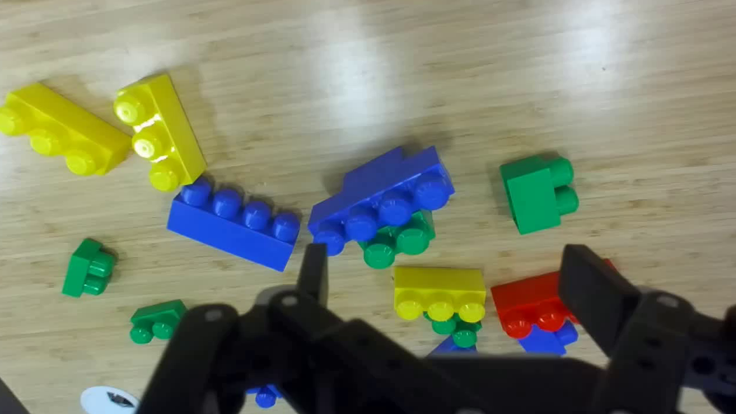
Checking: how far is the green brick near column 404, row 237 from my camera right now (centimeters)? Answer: Approximately 34.6 cm.
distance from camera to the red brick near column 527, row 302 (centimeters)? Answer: Approximately 45.2 cm.
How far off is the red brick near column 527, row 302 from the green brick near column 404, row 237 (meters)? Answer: Approximately 0.190 m.
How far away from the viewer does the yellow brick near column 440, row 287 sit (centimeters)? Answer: Approximately 45.0 cm.
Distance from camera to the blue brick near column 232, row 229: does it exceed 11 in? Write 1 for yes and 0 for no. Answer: 1
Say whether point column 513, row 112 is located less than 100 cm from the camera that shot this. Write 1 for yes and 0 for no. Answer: 1
